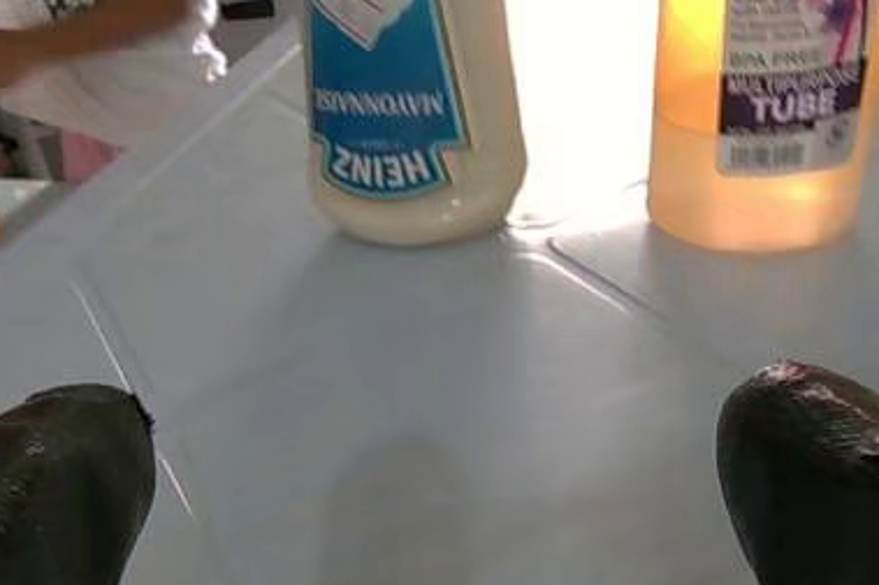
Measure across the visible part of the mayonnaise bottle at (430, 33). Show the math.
True size ≈ 5.1 cm
Endpoints: (301, 39), (505, 31)
Size in the image = √((505 - 301)² + (39 - 31)²) = 204 px
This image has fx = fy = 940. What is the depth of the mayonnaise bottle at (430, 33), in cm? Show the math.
Distance from the camera = focal length · true size / size in the image = 940 · 5.1 / 204 = 23.5 cm
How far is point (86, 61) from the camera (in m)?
1.034
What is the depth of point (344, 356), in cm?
21.7
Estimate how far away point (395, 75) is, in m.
0.234
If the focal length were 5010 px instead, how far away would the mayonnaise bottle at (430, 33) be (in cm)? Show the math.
Distance from the camera = focal length · true size / size in the image = 5010 · 5.1 / 204 = 125.2 cm
